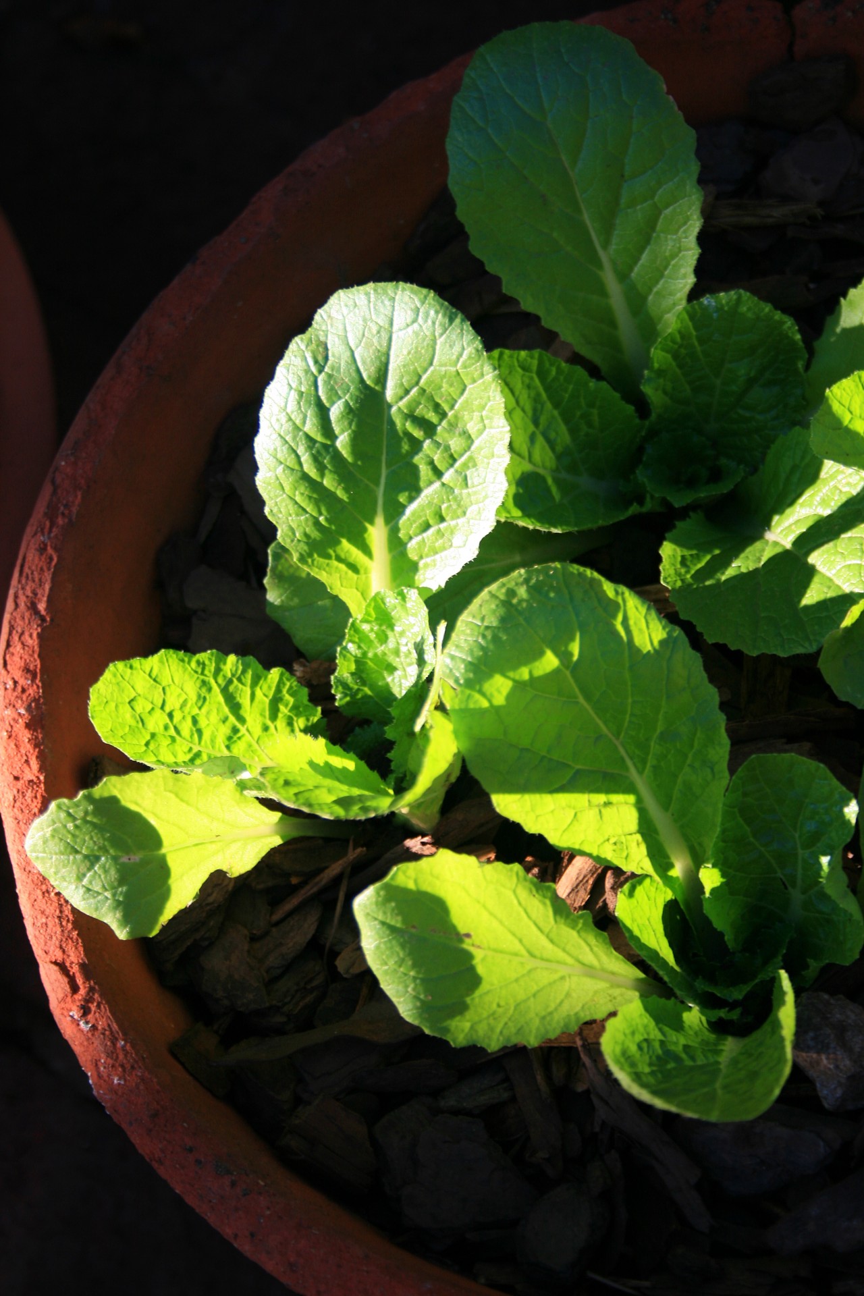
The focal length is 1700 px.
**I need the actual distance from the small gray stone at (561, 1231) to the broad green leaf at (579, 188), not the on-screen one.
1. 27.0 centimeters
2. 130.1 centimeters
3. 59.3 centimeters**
1

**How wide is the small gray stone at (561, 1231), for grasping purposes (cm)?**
2.2 centimeters

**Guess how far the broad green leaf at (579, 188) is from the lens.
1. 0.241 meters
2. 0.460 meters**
2

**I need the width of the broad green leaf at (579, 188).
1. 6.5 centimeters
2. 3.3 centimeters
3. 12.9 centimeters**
1

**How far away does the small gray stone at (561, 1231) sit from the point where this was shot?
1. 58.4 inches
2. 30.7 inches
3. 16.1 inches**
3

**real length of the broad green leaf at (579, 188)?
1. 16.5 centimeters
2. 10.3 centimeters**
2

